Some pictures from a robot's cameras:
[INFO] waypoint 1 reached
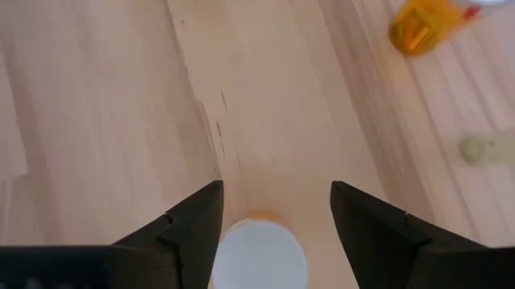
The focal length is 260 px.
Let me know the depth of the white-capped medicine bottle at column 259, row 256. 12.6 centimetres
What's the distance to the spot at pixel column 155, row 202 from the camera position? 19.5 centimetres
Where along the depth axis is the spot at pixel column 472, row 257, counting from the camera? 4.5 centimetres
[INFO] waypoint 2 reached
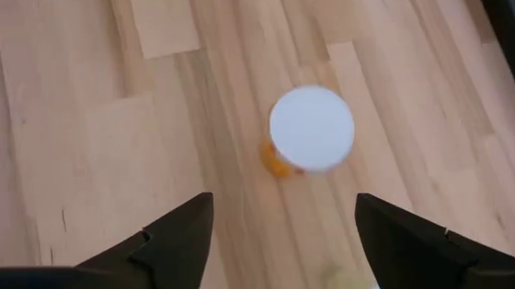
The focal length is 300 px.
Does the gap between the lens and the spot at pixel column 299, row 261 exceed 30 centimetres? no
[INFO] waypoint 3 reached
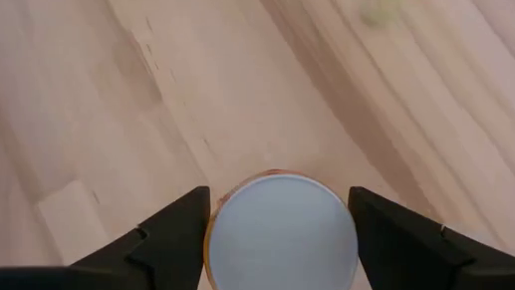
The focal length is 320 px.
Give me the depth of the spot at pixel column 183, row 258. 7.7 centimetres
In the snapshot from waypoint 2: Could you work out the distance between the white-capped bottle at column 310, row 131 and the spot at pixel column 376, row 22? 15.6 centimetres
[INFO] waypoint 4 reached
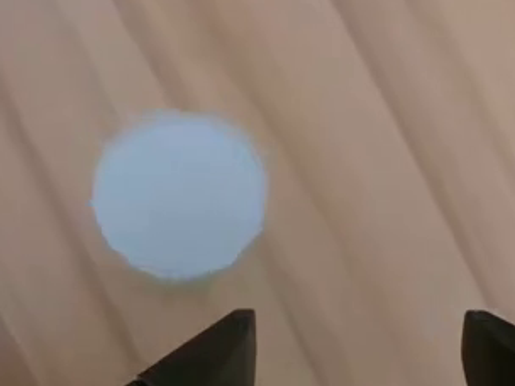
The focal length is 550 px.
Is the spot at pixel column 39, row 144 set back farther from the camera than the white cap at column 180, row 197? yes
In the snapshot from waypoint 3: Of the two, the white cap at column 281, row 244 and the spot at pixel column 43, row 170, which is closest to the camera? the white cap at column 281, row 244
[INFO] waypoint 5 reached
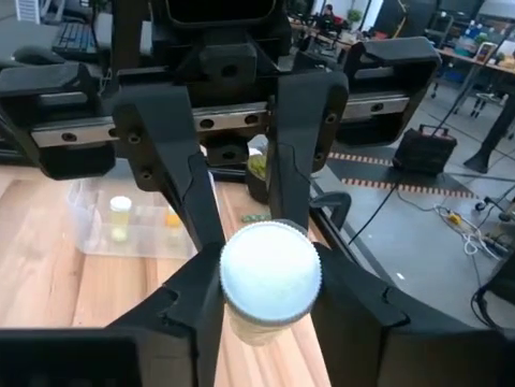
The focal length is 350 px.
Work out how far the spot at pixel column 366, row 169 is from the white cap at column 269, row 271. 349.2 centimetres
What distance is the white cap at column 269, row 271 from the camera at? 9.0 centimetres
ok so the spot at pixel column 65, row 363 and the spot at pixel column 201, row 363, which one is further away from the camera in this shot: the spot at pixel column 201, row 363
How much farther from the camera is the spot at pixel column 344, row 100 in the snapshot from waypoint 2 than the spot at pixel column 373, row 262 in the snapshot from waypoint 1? 15.7 centimetres
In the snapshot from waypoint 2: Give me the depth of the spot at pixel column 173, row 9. 23.3 centimetres
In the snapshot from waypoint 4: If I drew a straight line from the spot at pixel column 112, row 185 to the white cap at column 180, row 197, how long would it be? 1.0 centimetres
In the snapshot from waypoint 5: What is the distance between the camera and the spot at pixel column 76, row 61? 98.0 centimetres
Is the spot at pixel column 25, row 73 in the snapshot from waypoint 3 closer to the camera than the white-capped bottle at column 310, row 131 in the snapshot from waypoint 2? no
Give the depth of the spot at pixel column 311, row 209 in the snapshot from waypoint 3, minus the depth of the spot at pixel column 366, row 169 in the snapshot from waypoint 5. -331.6 centimetres
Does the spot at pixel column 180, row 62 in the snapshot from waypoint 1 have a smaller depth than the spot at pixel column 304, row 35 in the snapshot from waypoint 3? yes
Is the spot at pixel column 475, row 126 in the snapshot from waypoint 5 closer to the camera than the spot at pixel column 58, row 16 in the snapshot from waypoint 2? no
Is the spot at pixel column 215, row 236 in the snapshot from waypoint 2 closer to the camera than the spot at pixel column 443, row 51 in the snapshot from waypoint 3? yes
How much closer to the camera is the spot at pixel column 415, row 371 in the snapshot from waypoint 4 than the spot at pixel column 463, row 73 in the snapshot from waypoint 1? 4.5 centimetres
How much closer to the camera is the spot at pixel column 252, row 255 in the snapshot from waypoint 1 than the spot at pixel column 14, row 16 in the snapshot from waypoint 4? 2.9 centimetres
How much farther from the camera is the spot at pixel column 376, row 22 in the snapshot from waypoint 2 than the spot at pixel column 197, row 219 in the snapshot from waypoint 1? 18.0 centimetres
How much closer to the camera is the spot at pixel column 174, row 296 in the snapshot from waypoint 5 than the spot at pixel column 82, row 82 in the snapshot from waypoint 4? 8.5 centimetres
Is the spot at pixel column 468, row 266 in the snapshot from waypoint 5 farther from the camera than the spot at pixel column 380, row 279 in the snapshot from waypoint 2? yes
